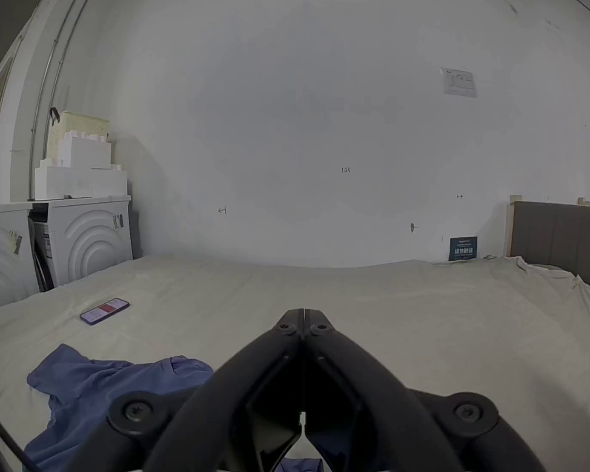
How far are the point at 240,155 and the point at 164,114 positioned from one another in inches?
23.66

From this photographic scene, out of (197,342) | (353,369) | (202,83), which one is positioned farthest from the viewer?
(202,83)

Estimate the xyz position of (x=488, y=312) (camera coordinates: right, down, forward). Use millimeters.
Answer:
(547, 239, 527)

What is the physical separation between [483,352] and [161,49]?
212.9 cm

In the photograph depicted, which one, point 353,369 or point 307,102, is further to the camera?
point 307,102

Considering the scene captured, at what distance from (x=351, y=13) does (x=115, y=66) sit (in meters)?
1.758

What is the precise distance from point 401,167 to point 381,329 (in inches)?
32.50

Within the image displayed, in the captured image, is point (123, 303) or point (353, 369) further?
point (123, 303)

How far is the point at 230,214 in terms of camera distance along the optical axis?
1.245 metres

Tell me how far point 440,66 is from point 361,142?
67.6 centimetres

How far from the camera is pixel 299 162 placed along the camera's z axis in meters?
1.143

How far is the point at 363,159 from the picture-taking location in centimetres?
109.4

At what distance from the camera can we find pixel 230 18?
102.7 centimetres

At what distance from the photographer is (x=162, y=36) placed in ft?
3.625

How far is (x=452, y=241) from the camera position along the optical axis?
109.3cm

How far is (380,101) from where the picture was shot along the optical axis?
102.4 centimetres

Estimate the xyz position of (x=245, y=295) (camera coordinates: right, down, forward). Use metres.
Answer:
(-0.166, 0.204, 0.796)

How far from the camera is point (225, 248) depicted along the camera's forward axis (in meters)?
1.282

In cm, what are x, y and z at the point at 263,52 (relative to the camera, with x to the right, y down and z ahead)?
(-18.5, -99.2, 105.3)

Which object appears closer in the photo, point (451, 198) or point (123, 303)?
point (123, 303)

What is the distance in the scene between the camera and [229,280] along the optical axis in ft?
3.045

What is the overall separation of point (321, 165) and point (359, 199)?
0.249 metres

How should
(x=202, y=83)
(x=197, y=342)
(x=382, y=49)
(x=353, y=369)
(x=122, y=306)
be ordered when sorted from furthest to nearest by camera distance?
(x=202, y=83) > (x=382, y=49) > (x=122, y=306) > (x=197, y=342) > (x=353, y=369)
